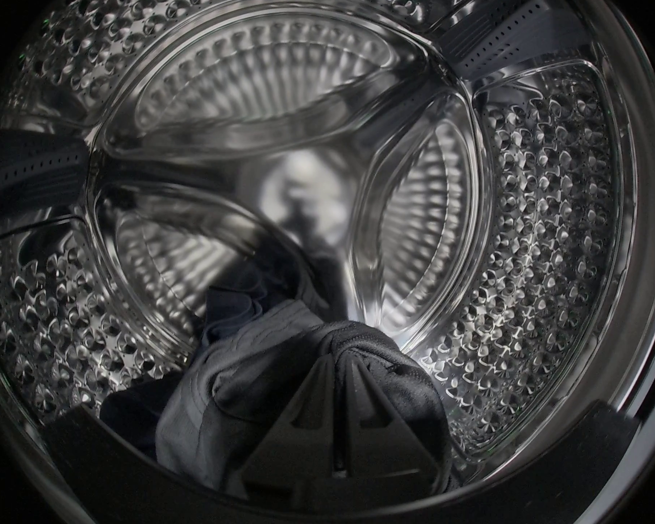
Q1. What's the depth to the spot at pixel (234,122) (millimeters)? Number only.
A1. 130

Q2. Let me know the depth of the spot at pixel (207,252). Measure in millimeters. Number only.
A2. 178

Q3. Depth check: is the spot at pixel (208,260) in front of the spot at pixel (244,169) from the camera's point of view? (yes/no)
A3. No.

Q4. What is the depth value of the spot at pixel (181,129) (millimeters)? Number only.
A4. 123

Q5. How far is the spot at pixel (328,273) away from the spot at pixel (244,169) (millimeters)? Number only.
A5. 122

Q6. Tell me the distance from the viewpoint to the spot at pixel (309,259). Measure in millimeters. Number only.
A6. 174

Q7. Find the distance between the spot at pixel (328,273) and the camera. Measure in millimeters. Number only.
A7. 178

